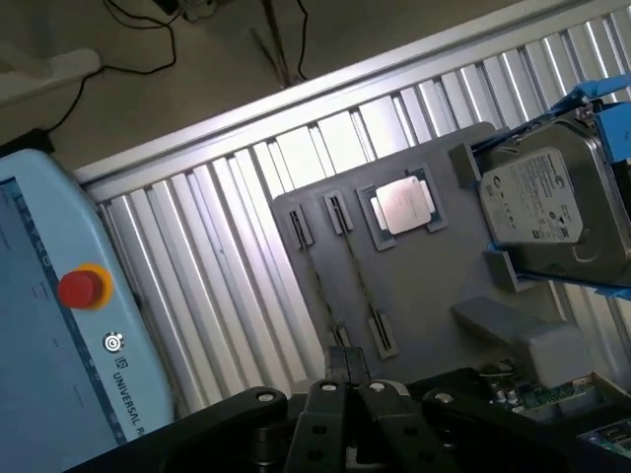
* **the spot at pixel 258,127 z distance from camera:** 352 mm
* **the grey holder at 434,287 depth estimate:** 341 mm
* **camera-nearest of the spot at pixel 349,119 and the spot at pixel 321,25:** the spot at pixel 349,119
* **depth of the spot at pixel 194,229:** 355 mm
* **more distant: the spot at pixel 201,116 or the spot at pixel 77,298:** the spot at pixel 201,116
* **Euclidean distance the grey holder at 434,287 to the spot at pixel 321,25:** 1106 mm
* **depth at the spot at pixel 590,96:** 185 mm
